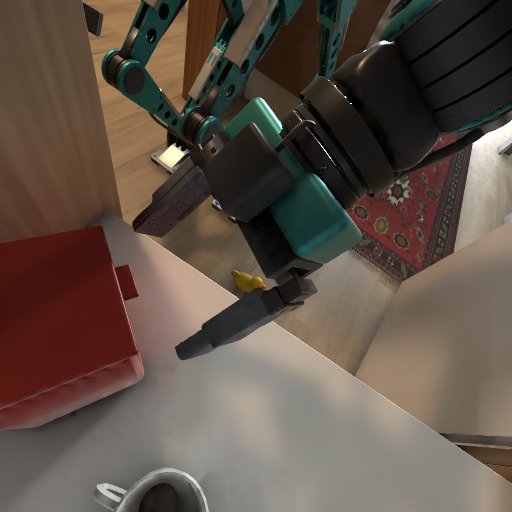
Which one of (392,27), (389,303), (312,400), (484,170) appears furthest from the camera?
(484,170)

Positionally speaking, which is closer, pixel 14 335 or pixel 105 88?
pixel 14 335

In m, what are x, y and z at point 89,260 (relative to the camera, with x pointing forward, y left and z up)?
(0.168, 0.104, -0.003)

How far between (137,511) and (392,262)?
3.511ft

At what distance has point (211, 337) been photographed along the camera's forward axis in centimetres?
16.1

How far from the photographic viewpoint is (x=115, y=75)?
534mm

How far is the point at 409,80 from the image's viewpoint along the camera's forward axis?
121 millimetres

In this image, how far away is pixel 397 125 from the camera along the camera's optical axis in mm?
123

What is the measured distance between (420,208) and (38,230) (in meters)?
1.473

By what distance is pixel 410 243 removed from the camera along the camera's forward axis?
1.147 meters

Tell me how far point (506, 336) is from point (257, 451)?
1.471 feet

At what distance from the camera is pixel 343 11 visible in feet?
1.724

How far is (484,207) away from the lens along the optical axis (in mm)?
1512

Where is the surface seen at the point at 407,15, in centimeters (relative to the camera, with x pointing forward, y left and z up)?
(11.1, -6.3, 10.0)

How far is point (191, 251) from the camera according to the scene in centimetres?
82.1

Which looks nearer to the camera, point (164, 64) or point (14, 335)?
point (14, 335)

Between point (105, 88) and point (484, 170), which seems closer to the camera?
point (105, 88)

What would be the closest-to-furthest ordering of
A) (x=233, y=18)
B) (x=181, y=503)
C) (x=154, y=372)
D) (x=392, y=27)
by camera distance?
(x=392, y=27), (x=181, y=503), (x=154, y=372), (x=233, y=18)

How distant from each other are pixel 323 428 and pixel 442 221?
137.2 centimetres

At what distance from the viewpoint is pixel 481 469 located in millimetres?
305

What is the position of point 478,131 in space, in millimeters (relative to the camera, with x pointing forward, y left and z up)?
(142, -118, 66)

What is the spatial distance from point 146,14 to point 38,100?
0.477 m

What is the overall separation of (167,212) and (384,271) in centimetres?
98.9
